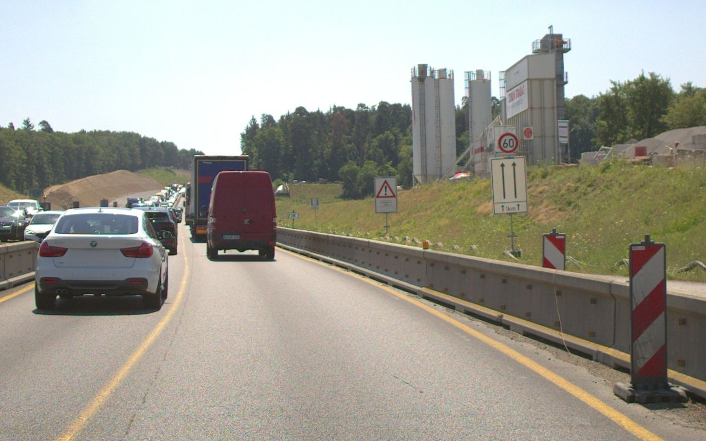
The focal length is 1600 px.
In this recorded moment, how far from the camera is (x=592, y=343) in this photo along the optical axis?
16.1 meters

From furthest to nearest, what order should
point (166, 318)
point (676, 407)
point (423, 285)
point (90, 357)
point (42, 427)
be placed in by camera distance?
point (423, 285) → point (166, 318) → point (90, 357) → point (676, 407) → point (42, 427)

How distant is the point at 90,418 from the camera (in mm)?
11348

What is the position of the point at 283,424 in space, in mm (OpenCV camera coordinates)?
(-488, 1417, 11149)

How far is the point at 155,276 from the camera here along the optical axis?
2201cm

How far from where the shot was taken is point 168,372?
14579 mm

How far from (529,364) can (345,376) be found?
2031 millimetres

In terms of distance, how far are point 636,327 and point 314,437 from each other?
516 cm

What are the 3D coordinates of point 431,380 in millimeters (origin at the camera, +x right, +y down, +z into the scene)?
(691, 1401, 14107)

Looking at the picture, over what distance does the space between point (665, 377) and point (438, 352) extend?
479 centimetres

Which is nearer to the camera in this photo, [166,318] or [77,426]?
[77,426]

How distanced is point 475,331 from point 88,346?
5004 mm

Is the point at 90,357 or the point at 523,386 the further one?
the point at 90,357

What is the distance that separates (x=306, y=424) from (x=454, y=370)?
3903 millimetres

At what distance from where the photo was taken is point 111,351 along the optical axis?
16.7m

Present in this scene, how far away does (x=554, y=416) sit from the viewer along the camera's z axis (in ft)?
38.2

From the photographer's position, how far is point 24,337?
18.5m

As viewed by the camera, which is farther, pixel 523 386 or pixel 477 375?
pixel 477 375

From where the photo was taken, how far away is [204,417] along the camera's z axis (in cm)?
1148

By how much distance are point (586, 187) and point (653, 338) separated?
60020 millimetres

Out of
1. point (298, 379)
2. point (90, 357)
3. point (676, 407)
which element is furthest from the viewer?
point (90, 357)

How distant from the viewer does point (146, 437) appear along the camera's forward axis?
34.8ft

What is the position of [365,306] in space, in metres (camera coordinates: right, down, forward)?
(0.19, 1.30, 24.09)
